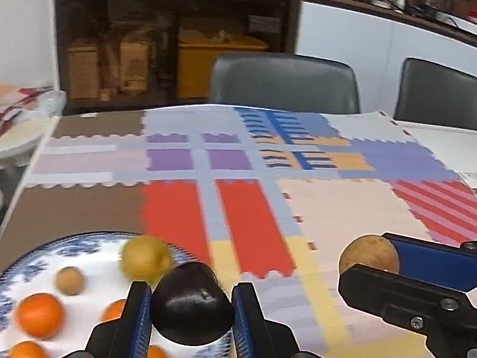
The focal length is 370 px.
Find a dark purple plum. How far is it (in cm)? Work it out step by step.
Location: (193, 312)
Edges: (168, 272), (209, 343)
Size in the image = √((209 - 168)² + (343 - 272)²) = 82 px
Real size ≈ 2.8 cm
Depth = focal length × real size / size in the image = 370 × 2.8 / 82 = 12.6 cm
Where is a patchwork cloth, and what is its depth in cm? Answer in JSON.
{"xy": [327, 213], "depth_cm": 44.1}
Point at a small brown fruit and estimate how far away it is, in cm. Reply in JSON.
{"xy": [69, 281], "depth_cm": 30.5}
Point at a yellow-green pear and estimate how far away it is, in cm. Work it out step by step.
Location: (145, 257)
Edges: (125, 277), (163, 242)
Size in the image = √((163 - 125)² + (277 - 242)²) = 52 px
Real size ≈ 4.5 cm
Depth = focal length × real size / size in the image = 370 × 4.5 / 52 = 32.0 cm
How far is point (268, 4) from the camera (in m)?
1.264
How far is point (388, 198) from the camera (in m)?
0.478
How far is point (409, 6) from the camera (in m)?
1.348
